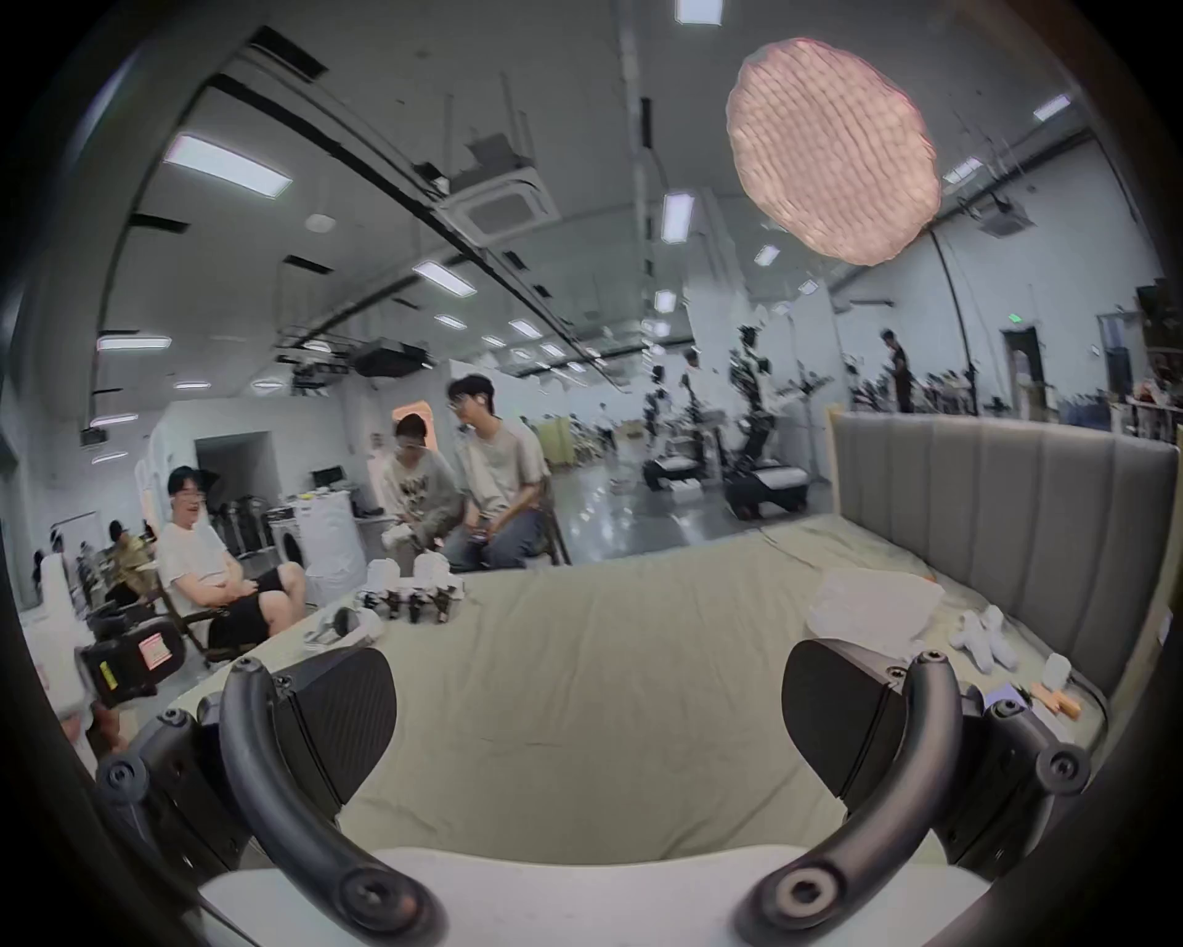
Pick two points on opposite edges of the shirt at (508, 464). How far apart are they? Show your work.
Physical size ≈ 41.7 cm
Endpoints: (465, 480), (542, 452)
Size in the image = √((542 - 465)² + (480 - 452)²) = 82 px
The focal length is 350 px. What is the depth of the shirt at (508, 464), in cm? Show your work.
Distance = focal length × physical size / size in the image = 350 × 41.7 / 82 = 178.0 cm
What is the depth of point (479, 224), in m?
2.933
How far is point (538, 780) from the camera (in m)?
0.365
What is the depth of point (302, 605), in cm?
125.0
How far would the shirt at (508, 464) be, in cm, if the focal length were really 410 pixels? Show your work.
Distance = focal length × physical size / size in the image = 410 × 41.7 / 82 = 208.5 cm
